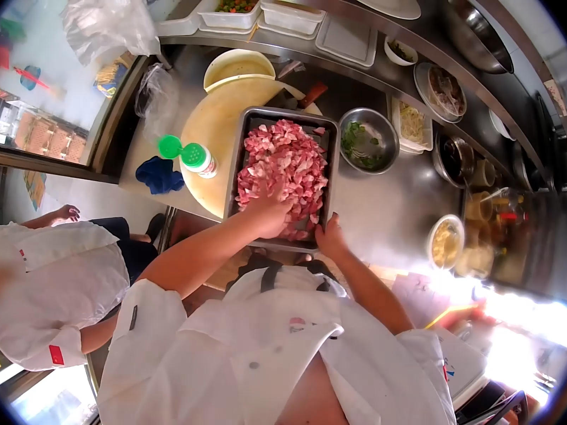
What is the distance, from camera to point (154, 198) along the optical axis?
0.685 meters

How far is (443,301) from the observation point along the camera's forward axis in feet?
6.080

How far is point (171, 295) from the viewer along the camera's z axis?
0.304 m

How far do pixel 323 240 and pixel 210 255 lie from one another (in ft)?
0.994

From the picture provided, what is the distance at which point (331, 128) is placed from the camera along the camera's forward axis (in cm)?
60.8

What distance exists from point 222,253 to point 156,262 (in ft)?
0.425

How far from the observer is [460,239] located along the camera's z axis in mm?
699

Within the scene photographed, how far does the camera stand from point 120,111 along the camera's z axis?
0.554 meters

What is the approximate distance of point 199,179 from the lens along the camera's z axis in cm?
61.2

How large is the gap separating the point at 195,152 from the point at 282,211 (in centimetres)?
23.9

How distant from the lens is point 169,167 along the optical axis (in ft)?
2.174

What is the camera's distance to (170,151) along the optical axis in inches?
17.06

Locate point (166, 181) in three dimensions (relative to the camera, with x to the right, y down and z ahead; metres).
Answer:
(-0.397, -0.103, 0.660)

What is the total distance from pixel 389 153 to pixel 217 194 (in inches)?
23.05

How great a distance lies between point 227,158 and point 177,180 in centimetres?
20.2

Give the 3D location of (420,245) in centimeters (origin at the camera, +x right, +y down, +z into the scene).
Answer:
(57.5, 14.2, 77.7)

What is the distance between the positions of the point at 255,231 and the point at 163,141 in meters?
0.288

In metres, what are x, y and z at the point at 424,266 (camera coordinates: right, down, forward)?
(0.639, 0.248, 0.812)
